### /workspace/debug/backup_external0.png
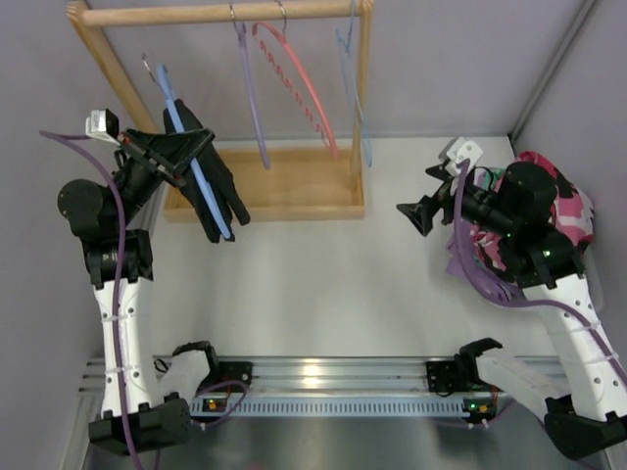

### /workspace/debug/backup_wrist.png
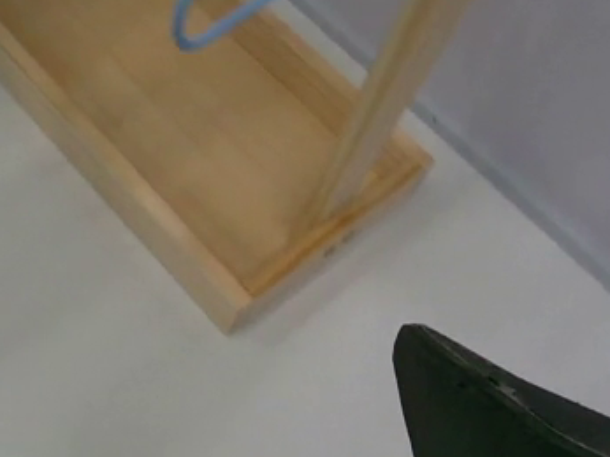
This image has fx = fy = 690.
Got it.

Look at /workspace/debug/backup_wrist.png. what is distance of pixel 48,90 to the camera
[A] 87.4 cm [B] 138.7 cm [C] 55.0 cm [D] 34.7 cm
[C]
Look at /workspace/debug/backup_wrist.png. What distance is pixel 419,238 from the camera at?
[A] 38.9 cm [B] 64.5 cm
[B]
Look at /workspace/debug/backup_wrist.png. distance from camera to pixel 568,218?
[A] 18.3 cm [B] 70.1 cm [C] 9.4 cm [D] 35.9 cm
[B]
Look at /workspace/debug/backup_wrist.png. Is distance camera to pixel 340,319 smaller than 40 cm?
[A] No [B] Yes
[A]
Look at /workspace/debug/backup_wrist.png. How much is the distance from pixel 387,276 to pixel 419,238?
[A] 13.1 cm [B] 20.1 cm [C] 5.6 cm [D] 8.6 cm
[C]
